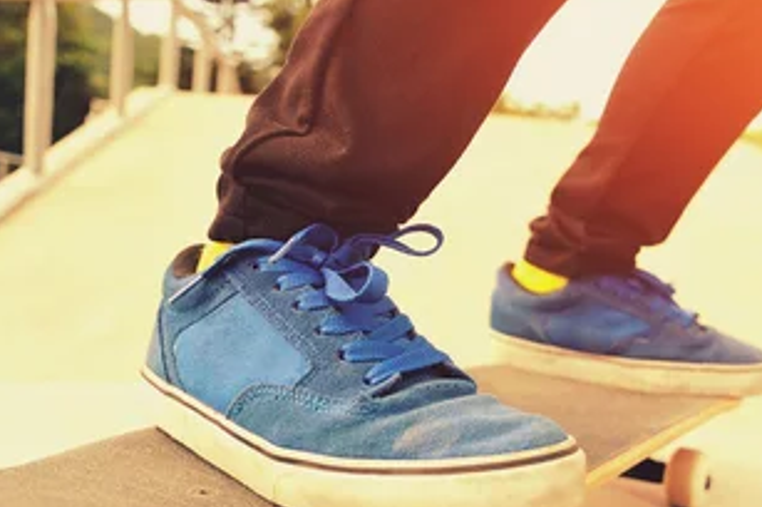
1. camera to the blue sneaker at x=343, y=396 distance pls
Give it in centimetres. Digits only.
57.8
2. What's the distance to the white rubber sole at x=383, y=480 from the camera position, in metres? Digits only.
0.544
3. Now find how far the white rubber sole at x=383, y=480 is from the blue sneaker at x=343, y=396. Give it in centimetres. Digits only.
5.4
